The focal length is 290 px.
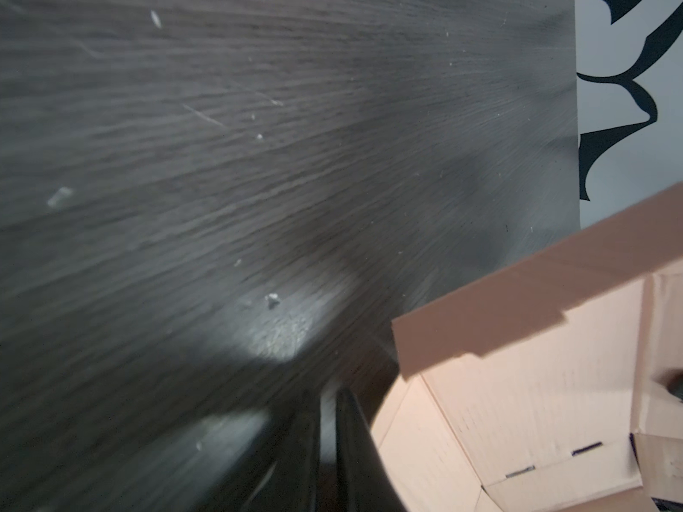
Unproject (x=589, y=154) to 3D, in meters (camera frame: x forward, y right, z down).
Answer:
(0.520, 0.434, -0.168)

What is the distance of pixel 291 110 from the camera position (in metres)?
0.088

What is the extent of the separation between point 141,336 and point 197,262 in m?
0.020

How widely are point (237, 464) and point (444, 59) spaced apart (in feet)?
0.629

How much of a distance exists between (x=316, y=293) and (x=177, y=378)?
47 mm

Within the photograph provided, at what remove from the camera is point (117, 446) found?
2.43 inches

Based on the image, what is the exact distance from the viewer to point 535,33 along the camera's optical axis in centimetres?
27.8

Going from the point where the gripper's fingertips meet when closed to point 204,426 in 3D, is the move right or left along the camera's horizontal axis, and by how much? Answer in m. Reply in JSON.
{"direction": "left", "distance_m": 0.030}

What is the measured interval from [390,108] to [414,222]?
0.165ft

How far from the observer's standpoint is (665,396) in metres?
0.165

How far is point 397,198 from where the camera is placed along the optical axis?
0.429ft

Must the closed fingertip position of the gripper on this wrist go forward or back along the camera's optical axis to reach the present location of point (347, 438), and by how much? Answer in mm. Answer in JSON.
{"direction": "back", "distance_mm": 22}

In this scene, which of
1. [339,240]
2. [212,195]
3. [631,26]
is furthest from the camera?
[631,26]

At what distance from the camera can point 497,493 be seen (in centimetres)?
22.5

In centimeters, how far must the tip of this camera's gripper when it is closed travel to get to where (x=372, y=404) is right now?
3.6

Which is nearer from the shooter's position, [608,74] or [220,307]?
[220,307]

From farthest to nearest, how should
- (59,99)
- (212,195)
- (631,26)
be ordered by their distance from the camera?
(631,26) > (212,195) > (59,99)

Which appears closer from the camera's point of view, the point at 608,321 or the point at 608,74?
the point at 608,321

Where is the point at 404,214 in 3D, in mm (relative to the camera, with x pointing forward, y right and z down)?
(136, 29, -18)

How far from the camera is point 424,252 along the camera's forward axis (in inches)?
5.91

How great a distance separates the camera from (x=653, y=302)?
0.412ft

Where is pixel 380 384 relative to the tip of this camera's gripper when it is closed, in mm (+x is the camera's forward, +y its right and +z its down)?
(33, 23, 5)

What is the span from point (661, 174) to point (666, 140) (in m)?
0.049

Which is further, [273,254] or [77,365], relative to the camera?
[273,254]

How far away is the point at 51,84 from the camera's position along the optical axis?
0.164 ft

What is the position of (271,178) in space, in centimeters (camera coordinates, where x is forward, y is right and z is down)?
(8.5, -2.1, -2.2)
